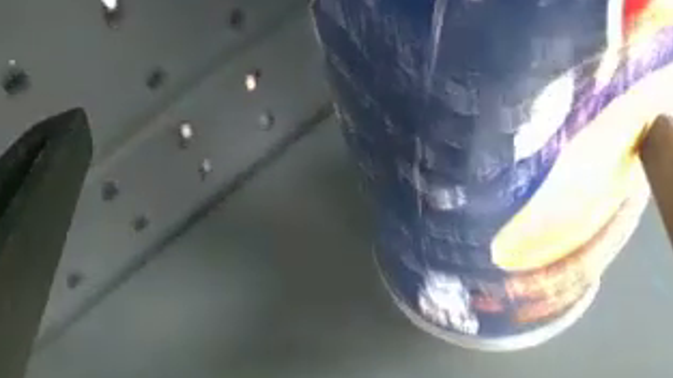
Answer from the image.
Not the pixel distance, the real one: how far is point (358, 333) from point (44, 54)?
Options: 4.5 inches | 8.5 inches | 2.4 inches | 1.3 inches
4.5 inches
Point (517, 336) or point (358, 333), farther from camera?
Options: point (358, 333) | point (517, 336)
point (358, 333)
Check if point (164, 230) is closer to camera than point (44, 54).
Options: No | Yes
No
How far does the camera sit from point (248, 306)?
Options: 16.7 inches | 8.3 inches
8.3 inches
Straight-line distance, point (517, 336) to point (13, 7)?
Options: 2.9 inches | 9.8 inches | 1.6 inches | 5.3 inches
5.3 inches
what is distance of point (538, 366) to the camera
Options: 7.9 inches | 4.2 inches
7.9 inches
